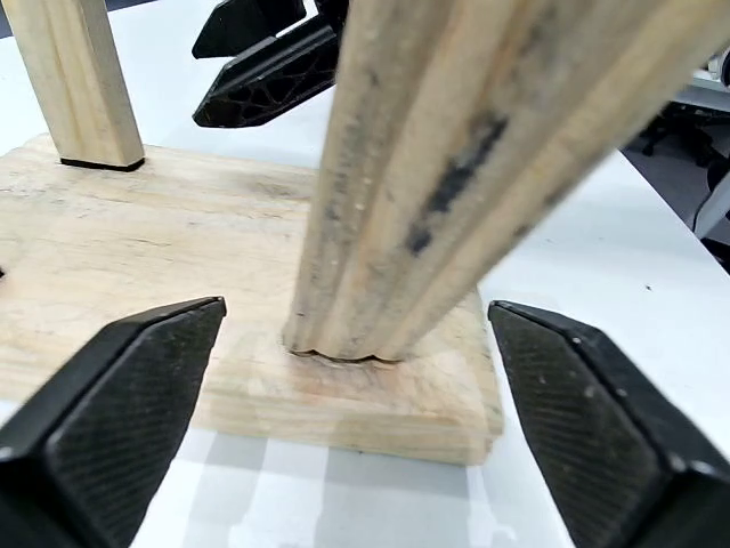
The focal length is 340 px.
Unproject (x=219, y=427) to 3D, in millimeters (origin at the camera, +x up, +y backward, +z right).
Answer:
(-45, -114, -48)

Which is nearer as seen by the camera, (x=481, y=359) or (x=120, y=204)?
(x=481, y=359)

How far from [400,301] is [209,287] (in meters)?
0.08

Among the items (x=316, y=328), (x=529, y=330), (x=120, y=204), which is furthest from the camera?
(x=120, y=204)

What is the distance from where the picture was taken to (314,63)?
15.7cm

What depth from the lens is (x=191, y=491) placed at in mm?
103

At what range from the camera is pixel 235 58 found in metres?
0.17

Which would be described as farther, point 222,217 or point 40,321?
point 222,217

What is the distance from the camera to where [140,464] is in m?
0.06

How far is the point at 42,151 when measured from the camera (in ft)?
0.61

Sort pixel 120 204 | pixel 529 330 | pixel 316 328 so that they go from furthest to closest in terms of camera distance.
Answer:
pixel 120 204
pixel 316 328
pixel 529 330

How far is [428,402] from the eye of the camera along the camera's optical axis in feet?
0.34

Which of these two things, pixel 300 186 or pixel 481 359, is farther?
pixel 300 186

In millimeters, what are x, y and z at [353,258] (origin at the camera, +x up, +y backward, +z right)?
(7, -75, -3)

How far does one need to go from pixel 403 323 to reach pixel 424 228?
34 millimetres

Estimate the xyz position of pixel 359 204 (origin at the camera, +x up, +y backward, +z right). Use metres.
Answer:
(0.017, -0.065, -0.001)

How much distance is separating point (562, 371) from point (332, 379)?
6.4cm

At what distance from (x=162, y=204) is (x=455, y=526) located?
0.17m

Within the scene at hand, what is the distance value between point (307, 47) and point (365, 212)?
13.0 cm

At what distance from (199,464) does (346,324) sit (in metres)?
0.07

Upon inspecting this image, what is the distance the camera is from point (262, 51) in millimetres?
164

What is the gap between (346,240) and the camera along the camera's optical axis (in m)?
0.07

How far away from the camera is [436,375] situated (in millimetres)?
111
